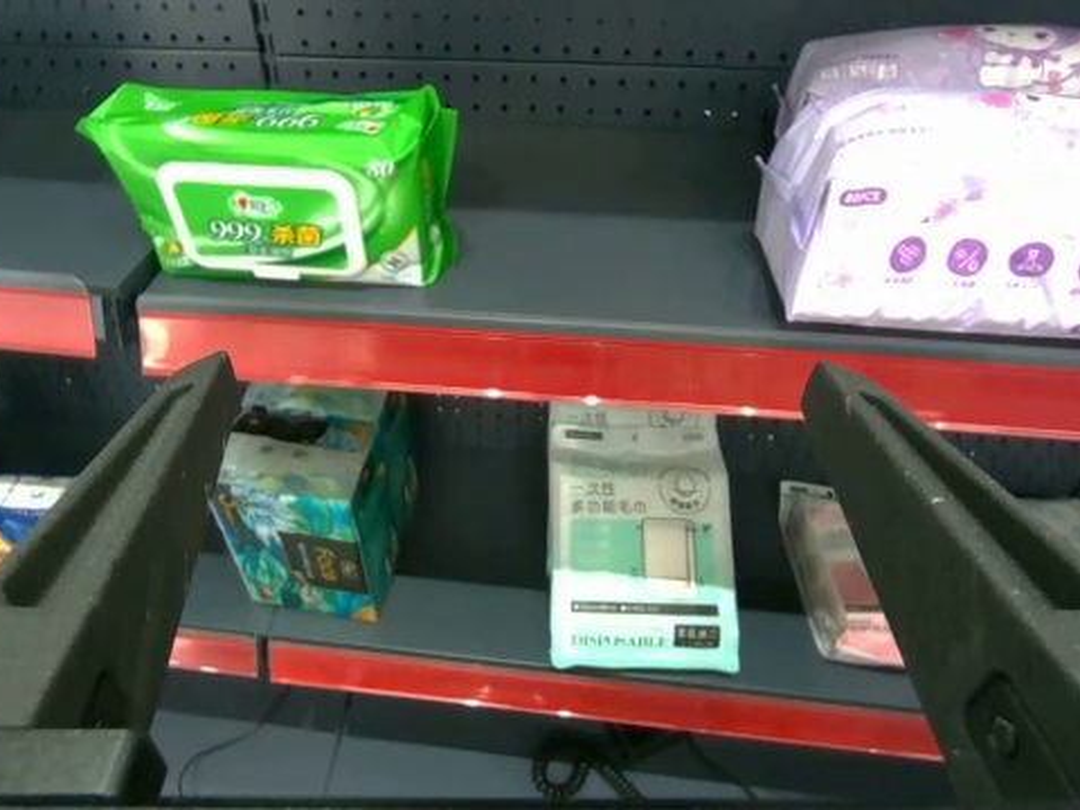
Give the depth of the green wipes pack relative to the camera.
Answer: about 15.7 in
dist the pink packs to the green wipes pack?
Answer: about 14.2 in
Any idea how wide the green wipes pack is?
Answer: about 4.2 in
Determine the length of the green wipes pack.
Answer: about 7.3 in
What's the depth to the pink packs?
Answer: about 14.4 in
